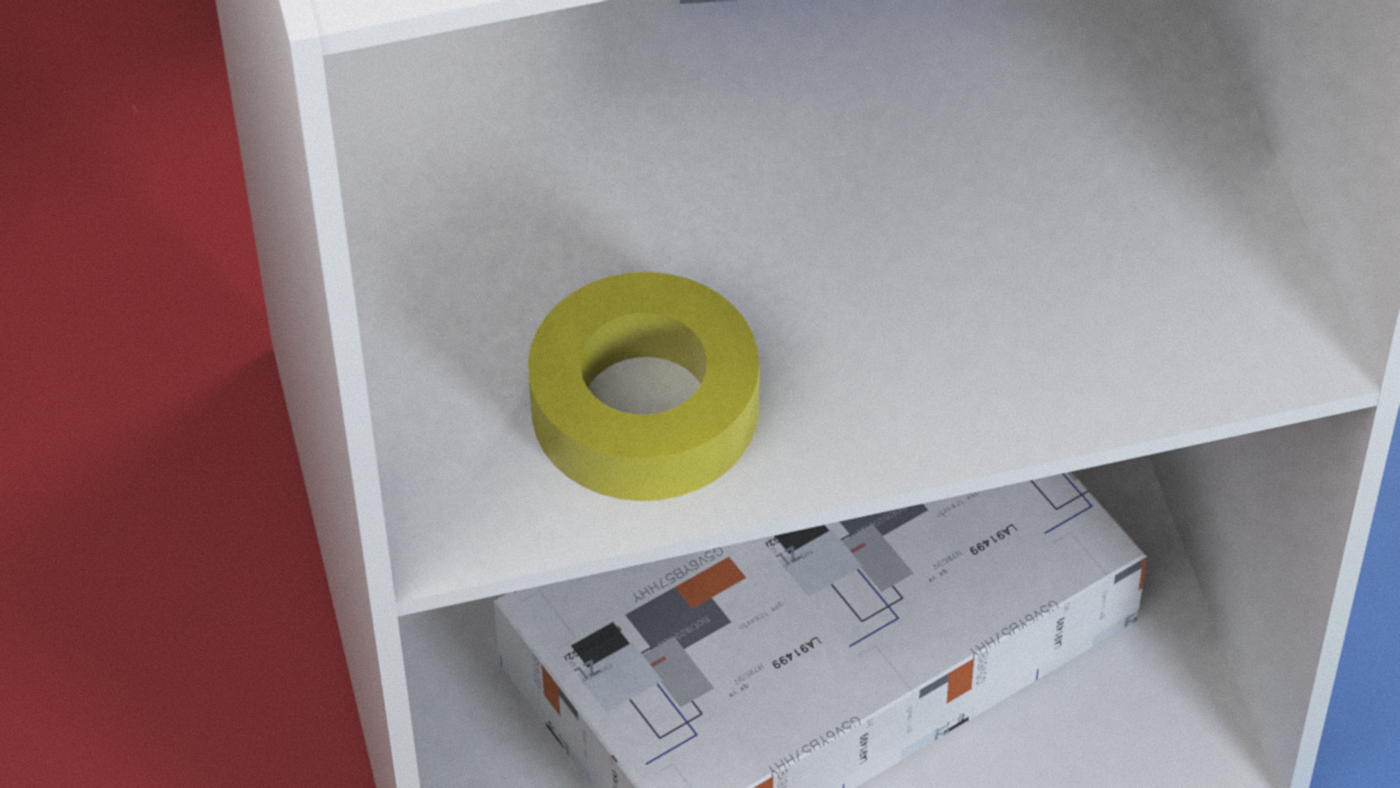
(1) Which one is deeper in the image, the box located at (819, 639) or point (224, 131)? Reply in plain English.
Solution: It would be point (224, 131).
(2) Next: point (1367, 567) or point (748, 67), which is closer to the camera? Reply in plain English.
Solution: Going with point (748, 67).
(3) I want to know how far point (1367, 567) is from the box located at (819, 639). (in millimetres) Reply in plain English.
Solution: Somewhere around 188 millimetres.
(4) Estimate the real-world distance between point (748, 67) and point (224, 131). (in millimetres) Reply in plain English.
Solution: roughly 327 millimetres
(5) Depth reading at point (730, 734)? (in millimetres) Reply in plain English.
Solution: Roughly 1133 millimetres.
